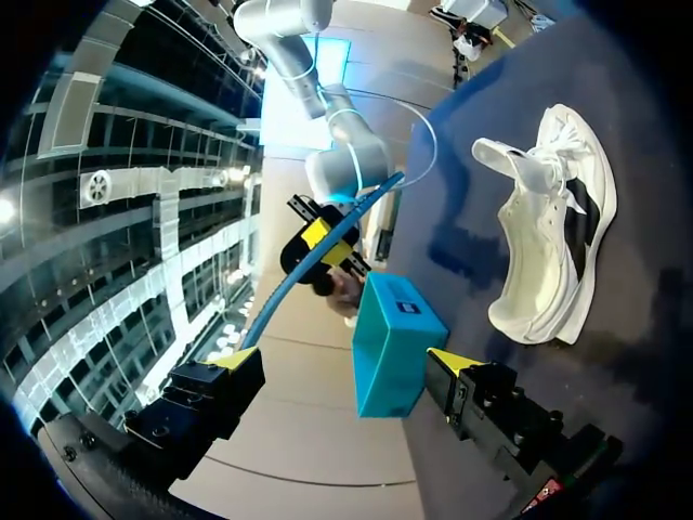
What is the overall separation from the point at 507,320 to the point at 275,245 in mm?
2608

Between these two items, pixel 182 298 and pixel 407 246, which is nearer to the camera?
pixel 407 246

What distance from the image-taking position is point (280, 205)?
2357mm

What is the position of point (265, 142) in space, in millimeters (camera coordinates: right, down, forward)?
(-684, -1073, 1707)

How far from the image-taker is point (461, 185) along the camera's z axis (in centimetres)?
47.5

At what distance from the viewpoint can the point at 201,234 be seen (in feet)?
17.594

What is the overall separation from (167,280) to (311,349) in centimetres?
399.7

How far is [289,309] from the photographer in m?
2.566

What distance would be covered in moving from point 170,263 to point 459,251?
550.8cm

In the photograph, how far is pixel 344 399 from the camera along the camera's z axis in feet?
6.241

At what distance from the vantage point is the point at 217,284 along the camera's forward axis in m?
6.217

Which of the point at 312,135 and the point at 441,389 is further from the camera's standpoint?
the point at 312,135

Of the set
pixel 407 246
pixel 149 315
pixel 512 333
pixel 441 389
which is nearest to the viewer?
pixel 441 389

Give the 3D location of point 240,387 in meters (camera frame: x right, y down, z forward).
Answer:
(-0.042, 0.049, 0.076)

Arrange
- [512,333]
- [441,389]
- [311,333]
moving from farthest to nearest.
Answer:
1. [311,333]
2. [512,333]
3. [441,389]

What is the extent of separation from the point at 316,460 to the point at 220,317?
6249 mm

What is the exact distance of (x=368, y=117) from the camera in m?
1.841

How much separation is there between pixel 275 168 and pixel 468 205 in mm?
2189

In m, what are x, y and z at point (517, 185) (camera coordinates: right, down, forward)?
(0.179, -0.083, 0.177)

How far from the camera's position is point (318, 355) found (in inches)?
93.30

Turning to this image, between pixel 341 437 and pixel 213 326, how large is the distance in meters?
5.952

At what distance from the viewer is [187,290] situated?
503.2 centimetres

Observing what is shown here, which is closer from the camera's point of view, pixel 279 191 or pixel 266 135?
pixel 266 135
